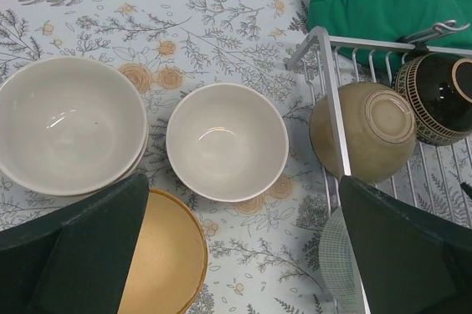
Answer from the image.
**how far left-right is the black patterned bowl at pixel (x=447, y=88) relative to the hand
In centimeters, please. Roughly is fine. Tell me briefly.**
Probably 21 cm right.

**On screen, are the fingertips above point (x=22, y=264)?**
Yes.

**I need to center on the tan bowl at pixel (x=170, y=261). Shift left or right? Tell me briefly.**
It's left for the tan bowl at pixel (x=170, y=261).

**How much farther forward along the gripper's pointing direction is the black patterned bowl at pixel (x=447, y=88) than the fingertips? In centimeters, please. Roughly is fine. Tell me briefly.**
Estimated 18 cm.

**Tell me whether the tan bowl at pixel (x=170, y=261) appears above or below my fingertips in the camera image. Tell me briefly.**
The tan bowl at pixel (x=170, y=261) appears below the fingertips in the camera image.

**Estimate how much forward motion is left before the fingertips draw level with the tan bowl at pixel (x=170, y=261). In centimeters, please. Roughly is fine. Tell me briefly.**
2 cm from the fingertips.

